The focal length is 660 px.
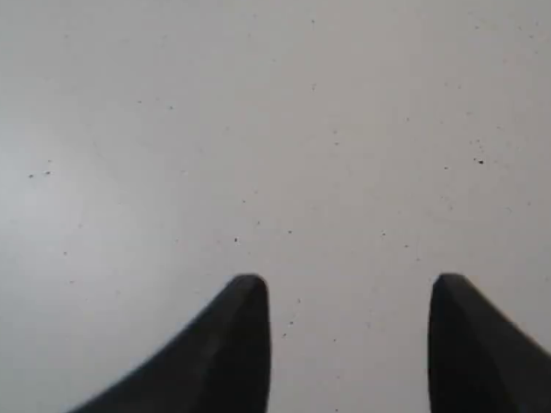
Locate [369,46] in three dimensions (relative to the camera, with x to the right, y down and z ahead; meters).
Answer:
(0.040, -0.069, 0.279)

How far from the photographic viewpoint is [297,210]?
0.278 meters

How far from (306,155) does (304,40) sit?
5.2 cm

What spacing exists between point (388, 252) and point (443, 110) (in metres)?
0.064

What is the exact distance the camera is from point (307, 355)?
0.875 feet

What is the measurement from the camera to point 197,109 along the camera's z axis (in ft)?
0.972

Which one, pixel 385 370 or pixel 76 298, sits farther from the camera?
pixel 76 298

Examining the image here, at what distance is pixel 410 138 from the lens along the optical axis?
270 mm

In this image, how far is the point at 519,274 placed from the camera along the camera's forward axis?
25.1cm

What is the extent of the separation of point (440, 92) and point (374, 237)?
0.067 metres

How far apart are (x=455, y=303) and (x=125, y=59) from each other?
24.3 centimetres

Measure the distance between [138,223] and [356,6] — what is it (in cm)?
13.4

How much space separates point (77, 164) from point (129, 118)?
1.21 inches

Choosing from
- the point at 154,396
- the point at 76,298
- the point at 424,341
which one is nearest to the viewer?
the point at 154,396

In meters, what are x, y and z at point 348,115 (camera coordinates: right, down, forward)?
(0.031, -0.039, 0.277)

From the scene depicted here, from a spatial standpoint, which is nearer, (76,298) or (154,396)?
(154,396)

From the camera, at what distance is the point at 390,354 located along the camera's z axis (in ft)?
0.849

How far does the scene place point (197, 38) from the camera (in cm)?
29.9

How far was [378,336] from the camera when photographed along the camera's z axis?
261 millimetres

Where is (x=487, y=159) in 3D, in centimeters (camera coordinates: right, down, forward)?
(8.6, -1.9, 26.1)

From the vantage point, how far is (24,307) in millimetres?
301

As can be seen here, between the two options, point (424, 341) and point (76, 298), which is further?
point (76, 298)

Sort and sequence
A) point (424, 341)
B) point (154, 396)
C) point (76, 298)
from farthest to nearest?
1. point (76, 298)
2. point (424, 341)
3. point (154, 396)
